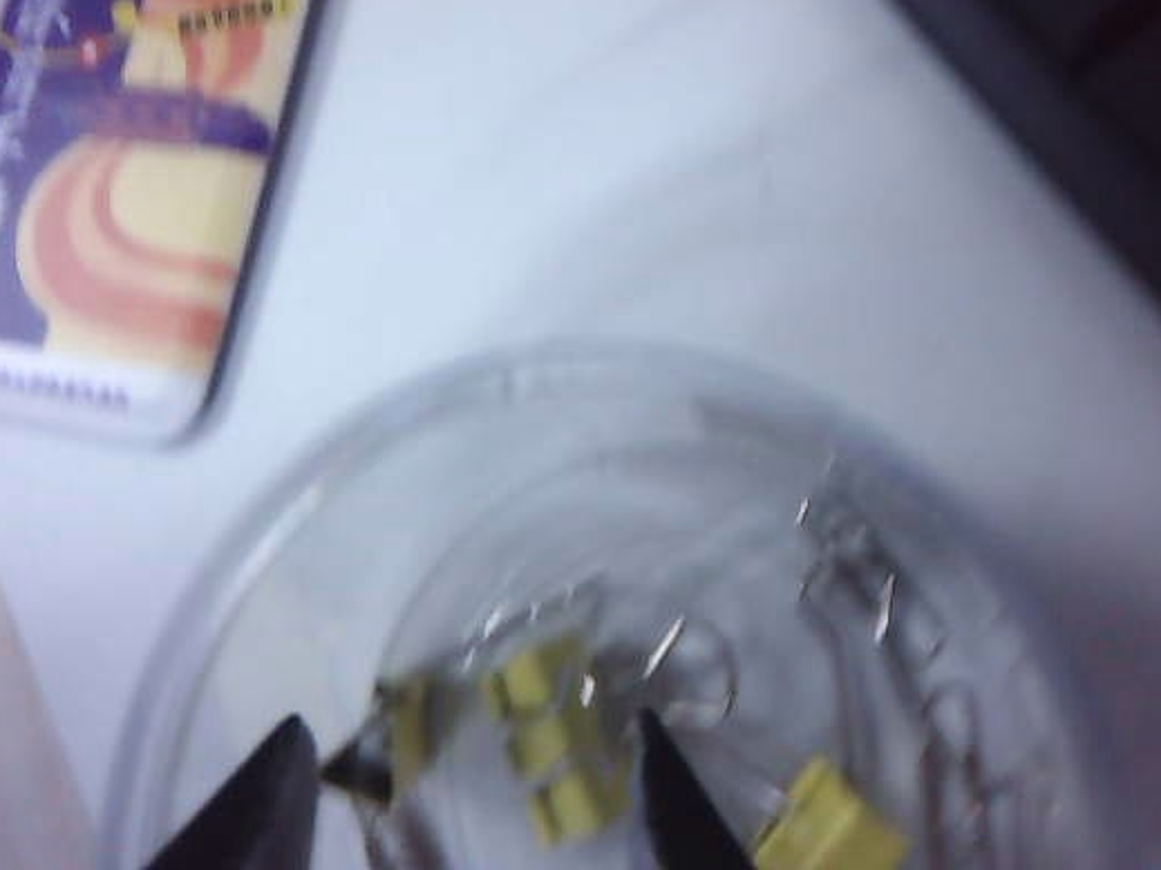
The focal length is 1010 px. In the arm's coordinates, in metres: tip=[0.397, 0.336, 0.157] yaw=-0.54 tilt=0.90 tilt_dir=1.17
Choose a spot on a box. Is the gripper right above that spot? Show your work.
Box: pixel (296, 513)
Where the gripper would land: (586, 714)
Error right in the image ~ -0.053 m
Error up in the image ~ 0.032 m
Image right, in the arm's axes = (cos(yaw), sin(yaw)) = (cos(-0.54), sin(-0.54)) = (0.858, -0.514)
Image up, in the arm's axes = (-sin(yaw), cos(yaw)) = (0.514, 0.858)
Move = error right * image right + error up * image up = -0.053 * (0.858, -0.514) + 0.032 * (0.514, 0.858) = (-0.029, 0.055) m
New position = tip + move = (0.397, 0.336) + (-0.029, 0.055) = (0.368, 0.391) m
Length of the move = sqrt((-0.029)**2 + 0.055**2) = 0.062 m
Lined up (within 0.02 m)? 0.062 >= 0.02, so no
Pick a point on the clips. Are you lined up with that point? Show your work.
Clips: pixel (558, 748)
Where the gripper would land: (586, 714)
Error right in the image ~ -0.003 m
Error up in the image ~ -0.004 m
Image right, in the arm's axes = (cos(yaw), sin(yaw)) = (cos(-0.54), sin(-0.54)) = (0.858, -0.514)
Image up, in the arm's axes = (-sin(yaw), cos(yaw)) = (0.514, 0.858)
Move = error right * image right + error up * image up = -0.003 * (0.858, -0.514) + (-0.004) * (0.514, 0.858) = (-0.005, -0.002) m
New position = tip + move = (0.397, 0.336) + (-0.005, -0.002) = (0.392, 0.334) m
Length of the move = sqrt((-0.005)**2 + (-0.002)**2) = 0.005 m
Lined up (within 0.02 m)? 0.005 < 0.02, so yes
